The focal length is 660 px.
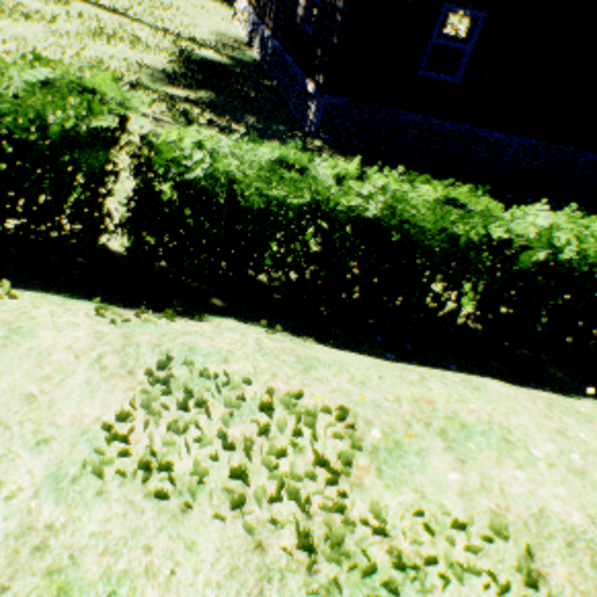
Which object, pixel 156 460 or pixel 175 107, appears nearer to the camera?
pixel 156 460

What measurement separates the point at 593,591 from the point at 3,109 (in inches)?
244

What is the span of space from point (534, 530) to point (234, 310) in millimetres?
4370

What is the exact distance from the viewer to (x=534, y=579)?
12.1 feet

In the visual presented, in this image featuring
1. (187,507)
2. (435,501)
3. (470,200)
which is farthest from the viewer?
(470,200)

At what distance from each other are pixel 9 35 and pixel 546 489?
643 inches

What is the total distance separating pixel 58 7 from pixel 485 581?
2182 cm

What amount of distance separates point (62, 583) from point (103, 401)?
1512 millimetres

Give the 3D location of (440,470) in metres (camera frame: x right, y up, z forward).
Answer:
(0.89, -1.10, 4.56)

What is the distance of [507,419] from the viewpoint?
5501mm

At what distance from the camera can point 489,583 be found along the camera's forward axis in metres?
3.65

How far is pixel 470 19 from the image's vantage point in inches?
968

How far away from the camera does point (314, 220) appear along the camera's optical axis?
7555 mm

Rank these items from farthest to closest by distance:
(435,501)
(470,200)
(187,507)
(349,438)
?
(470,200)
(349,438)
(435,501)
(187,507)

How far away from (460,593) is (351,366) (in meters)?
2.54

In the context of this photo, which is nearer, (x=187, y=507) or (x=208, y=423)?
(x=187, y=507)

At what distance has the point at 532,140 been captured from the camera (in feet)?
53.6

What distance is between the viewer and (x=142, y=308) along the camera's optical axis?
6.59 m

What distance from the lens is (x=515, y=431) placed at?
5.32m

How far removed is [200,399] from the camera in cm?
452

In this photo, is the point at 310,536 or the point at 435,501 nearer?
the point at 310,536

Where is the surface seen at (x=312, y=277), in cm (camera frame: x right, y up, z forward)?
(13, 28, 789)

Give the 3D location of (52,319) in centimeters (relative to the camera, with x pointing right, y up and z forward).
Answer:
(-221, -17, 567)
